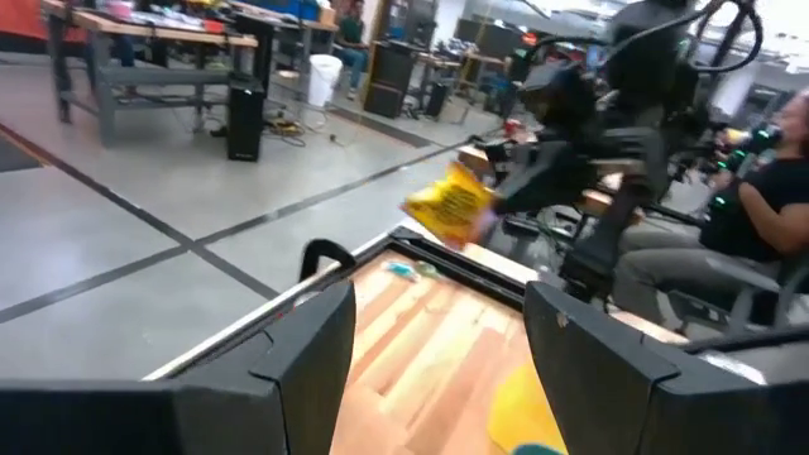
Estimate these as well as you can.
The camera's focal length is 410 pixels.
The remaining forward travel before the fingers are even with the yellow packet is 8.0 in.
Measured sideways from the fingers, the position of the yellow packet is 0.8 in to the right.
